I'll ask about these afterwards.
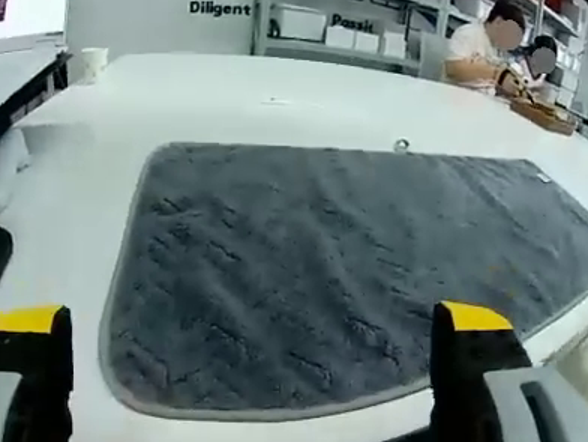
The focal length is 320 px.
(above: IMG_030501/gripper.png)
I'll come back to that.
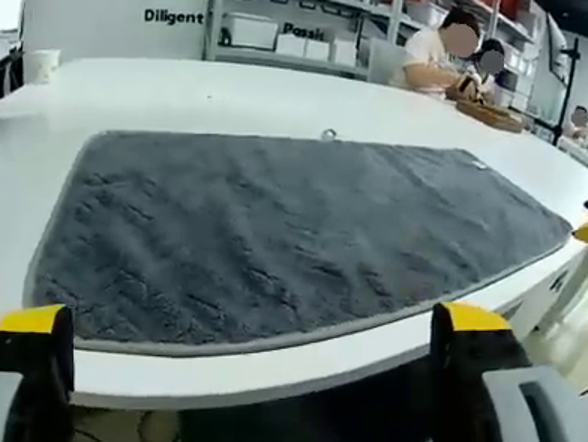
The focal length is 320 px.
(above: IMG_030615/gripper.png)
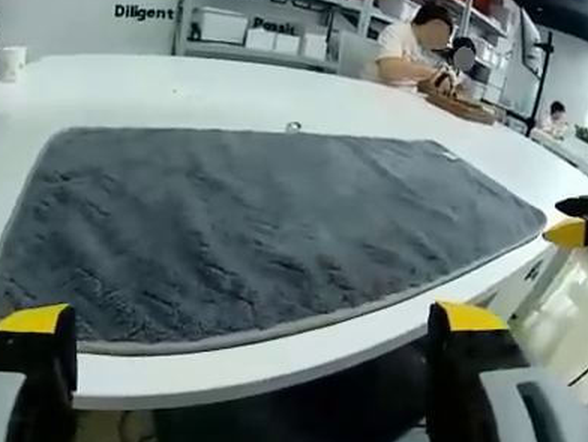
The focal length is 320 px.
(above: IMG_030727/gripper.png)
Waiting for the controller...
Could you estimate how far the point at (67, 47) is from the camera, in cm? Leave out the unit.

186.5

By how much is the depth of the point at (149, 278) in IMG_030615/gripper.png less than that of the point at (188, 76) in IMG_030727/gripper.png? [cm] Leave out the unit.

54.1

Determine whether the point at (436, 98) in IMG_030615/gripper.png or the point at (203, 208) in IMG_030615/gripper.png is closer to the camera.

point at (203, 208) in IMG_030615/gripper.png

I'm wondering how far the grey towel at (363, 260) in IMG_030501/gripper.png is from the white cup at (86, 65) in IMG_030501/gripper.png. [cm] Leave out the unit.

72.7

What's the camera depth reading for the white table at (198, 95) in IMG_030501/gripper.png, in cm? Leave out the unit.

57.1

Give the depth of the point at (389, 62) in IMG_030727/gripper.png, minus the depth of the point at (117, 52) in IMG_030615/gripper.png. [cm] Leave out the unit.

-66.5

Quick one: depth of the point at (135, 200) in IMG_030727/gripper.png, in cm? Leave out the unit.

25.9

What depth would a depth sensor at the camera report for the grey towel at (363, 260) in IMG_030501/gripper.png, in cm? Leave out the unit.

26.5

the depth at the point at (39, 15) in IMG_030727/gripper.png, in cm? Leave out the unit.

154.8

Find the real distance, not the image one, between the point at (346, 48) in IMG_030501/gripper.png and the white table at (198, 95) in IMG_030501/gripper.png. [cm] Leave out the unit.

214.4

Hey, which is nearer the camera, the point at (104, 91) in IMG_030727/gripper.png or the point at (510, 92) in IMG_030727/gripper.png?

point at (104, 91) in IMG_030727/gripper.png

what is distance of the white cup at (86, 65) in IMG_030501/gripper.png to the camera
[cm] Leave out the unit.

55.8

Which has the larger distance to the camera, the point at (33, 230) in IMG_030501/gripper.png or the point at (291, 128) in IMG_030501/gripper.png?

point at (291, 128) in IMG_030501/gripper.png

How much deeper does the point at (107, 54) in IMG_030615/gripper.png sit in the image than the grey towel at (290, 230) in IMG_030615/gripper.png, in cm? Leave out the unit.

183.9

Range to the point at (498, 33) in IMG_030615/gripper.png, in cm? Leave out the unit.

328.0

